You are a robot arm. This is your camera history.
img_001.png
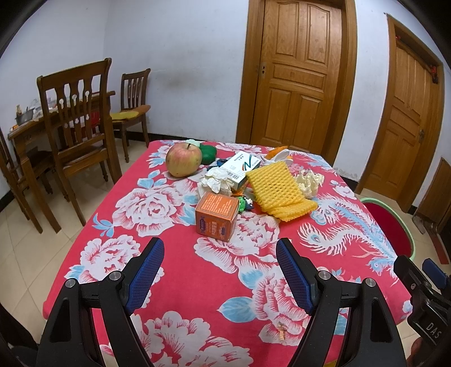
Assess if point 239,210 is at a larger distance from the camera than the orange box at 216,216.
Yes
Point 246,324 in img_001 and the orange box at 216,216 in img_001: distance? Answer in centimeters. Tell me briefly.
Approximately 13.1 cm.
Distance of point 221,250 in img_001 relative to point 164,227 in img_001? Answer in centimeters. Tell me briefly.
approx 9.2 cm
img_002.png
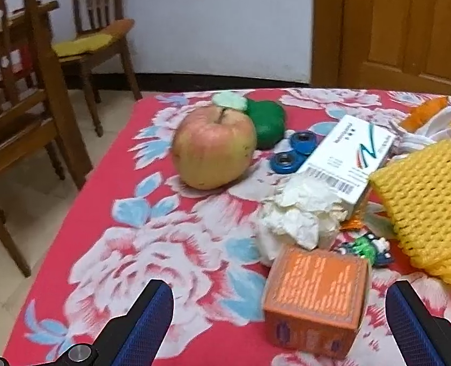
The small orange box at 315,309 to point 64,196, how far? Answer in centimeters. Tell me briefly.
Just about 141.4 cm.
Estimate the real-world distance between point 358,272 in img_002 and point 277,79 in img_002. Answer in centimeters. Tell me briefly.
Around 158.8 cm.
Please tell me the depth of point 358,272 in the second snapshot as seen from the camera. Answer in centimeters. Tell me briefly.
I'd say 15.8 cm.
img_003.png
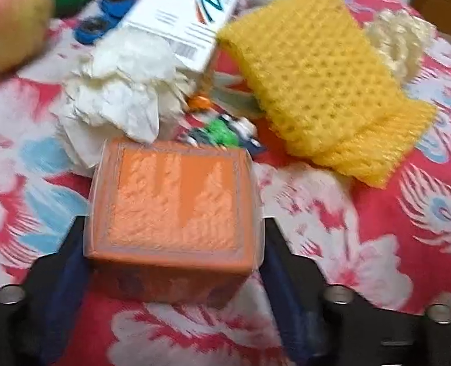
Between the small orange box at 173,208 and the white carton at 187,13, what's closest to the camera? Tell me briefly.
The small orange box, by the look of it.
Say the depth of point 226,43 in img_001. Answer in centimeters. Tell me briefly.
It's 112.5 cm away.
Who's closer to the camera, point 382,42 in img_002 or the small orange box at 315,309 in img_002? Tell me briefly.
The small orange box at 315,309 in img_002, I think.
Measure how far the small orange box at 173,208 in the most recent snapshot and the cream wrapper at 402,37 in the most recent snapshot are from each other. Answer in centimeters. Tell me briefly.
approx 17.8 cm
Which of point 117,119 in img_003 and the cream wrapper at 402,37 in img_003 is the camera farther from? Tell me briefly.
Farther: the cream wrapper at 402,37 in img_003
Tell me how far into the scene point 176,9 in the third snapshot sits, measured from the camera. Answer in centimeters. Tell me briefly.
Maybe 17.6 cm.
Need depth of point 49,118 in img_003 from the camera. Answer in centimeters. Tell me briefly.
About 17.2 cm from the camera.
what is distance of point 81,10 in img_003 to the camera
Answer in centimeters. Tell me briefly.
About 23.2 cm.
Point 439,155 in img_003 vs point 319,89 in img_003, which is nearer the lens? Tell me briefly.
Point 319,89 in img_003 sits closer.
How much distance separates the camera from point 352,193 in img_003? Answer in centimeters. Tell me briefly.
17.9 cm from the camera.
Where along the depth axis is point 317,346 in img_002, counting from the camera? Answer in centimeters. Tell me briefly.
Approximately 15.7 cm.
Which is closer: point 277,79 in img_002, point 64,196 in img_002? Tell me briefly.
Point 64,196 in img_002 is nearer.
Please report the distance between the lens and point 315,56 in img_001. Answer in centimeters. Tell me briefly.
Its depth is about 108.7 cm.
